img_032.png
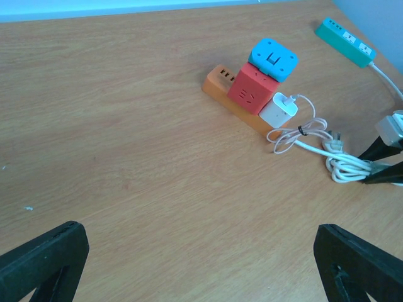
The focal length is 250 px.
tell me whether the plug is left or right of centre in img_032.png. right
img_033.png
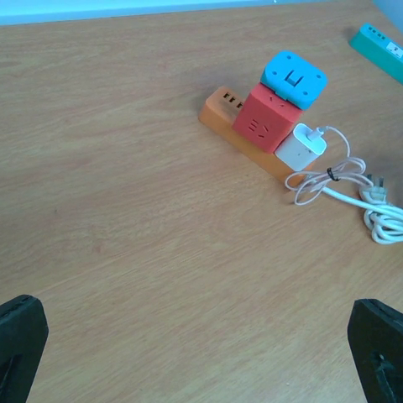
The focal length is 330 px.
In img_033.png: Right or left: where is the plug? right
